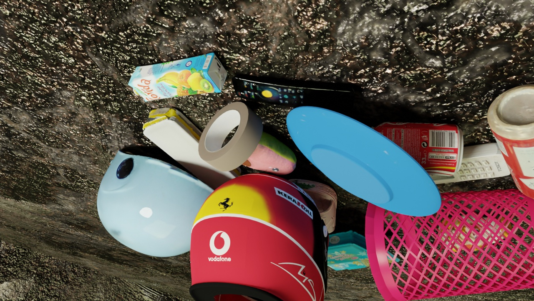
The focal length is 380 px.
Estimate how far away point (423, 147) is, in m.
0.451
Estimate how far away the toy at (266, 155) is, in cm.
58.4
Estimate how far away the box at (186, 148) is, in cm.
64.4
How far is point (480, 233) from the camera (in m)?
0.627
